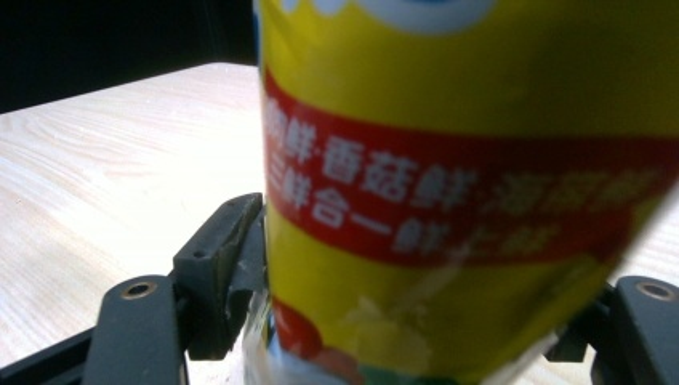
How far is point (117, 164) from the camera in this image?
303 mm

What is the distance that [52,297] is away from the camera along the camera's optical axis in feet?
0.569

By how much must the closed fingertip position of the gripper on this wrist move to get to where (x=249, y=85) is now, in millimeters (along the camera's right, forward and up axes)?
(-143, 409, 166)

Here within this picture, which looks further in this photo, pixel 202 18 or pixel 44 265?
pixel 202 18

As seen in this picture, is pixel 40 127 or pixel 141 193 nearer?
pixel 141 193

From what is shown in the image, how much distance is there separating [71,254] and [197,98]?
1.025 ft

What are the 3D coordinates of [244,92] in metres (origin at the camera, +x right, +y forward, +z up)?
(-0.134, 0.494, 0.142)

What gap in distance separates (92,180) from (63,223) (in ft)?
0.203

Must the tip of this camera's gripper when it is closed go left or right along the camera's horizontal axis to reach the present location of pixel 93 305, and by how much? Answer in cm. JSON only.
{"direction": "left", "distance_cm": 12.9}

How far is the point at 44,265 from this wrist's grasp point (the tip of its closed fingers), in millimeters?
196

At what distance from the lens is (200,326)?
0.229 ft

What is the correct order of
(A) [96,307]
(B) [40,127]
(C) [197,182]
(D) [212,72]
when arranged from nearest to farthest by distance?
1. (A) [96,307]
2. (C) [197,182]
3. (B) [40,127]
4. (D) [212,72]

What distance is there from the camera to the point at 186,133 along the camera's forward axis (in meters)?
0.360

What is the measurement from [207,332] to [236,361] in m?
0.081

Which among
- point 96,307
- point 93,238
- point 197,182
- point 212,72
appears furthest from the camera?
point 212,72

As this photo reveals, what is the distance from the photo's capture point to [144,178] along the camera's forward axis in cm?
27.9

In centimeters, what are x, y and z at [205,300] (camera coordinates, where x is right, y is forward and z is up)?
(-2.6, 6.9, -2.2)

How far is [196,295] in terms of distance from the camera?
0.226 ft

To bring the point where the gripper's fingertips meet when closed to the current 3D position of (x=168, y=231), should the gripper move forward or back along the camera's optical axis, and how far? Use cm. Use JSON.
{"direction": "forward", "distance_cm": 10.6}

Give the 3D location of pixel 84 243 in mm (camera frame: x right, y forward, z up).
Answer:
(-155, 210, -31)

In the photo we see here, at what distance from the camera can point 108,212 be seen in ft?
0.785

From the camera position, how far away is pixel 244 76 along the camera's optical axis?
1.883 ft

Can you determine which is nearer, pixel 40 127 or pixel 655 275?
pixel 655 275

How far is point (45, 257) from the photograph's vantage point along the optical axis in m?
0.201

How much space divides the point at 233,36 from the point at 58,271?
1.061 meters

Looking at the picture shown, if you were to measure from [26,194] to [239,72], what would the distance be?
39.1 centimetres

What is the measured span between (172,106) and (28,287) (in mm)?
311
